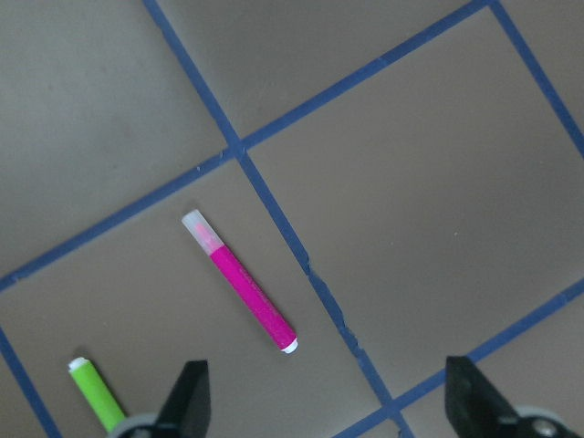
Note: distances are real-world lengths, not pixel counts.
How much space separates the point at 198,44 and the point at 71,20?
106mm

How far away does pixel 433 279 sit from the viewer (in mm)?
339

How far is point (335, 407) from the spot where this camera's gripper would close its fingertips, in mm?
200

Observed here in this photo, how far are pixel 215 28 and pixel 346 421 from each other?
0.332 metres

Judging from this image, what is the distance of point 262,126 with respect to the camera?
1.118 ft

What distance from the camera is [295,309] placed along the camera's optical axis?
339 millimetres

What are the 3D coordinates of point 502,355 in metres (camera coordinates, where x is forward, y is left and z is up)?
(0.338, -0.167, -0.108)

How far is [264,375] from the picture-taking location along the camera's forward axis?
339 mm

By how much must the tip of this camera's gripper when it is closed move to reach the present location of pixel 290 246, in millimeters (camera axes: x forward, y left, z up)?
(179, 14, 37)

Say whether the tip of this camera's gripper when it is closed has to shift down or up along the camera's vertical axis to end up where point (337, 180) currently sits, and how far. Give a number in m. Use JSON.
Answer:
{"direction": "up", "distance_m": 0.090}

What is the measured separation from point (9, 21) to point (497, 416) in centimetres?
42.7

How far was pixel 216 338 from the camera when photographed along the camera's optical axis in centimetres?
34.0

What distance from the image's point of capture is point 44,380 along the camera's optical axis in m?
0.339

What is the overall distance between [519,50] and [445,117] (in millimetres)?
81

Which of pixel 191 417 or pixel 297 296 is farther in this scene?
pixel 297 296

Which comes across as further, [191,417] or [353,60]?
[353,60]

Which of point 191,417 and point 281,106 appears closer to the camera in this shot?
point 191,417

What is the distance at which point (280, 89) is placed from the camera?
1.120 feet

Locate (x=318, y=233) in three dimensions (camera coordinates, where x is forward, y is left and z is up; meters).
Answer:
(0.340, -0.021, -0.010)

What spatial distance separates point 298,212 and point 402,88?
13.0cm

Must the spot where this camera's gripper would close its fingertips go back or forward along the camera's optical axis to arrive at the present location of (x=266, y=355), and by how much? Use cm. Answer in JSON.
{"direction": "forward", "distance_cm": 17.9}

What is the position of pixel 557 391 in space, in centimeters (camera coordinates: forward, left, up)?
(33.6, -21.1, -13.6)

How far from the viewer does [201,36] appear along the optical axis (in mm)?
343

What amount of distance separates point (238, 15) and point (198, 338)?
0.863 feet

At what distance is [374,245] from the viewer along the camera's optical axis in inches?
13.37
